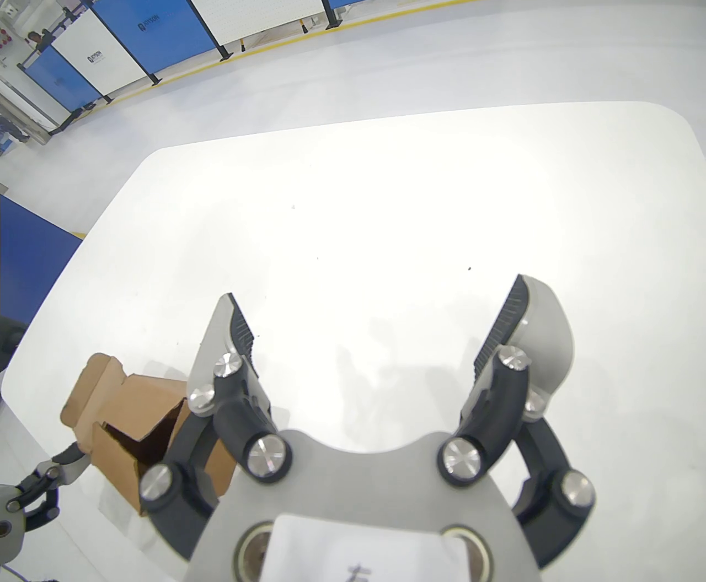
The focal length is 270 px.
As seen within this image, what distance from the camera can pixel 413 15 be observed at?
2.17 m

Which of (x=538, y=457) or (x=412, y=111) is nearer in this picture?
(x=538, y=457)

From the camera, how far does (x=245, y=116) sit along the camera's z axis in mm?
2185

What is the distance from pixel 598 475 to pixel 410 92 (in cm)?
198.7

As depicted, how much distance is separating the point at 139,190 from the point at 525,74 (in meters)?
1.91

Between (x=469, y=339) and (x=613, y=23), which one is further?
(x=613, y=23)

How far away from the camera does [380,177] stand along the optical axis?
35.8 cm

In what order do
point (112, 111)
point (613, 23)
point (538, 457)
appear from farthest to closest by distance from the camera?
point (112, 111)
point (613, 23)
point (538, 457)

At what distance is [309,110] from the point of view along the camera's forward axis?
74.76 inches

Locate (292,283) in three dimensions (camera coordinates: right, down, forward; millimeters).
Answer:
(-81, 3, 315)

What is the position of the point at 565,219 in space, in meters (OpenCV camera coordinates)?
(0.202, -0.061, 0.260)

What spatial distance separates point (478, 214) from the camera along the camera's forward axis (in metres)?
0.29

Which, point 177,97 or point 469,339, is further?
point 177,97

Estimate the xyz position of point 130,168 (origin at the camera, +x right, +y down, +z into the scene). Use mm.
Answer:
(-2266, -1095, 2416)

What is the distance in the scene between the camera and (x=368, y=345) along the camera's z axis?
0.26 m

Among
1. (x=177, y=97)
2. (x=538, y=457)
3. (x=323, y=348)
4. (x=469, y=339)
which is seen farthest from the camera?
(x=177, y=97)

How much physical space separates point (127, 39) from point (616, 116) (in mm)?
5419

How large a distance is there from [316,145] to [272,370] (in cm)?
35.7

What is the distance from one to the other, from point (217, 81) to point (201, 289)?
3.64m

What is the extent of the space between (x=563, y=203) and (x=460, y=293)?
14.4 centimetres

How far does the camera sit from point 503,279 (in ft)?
0.82

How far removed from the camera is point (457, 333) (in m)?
0.24

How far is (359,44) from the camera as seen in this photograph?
2181 millimetres
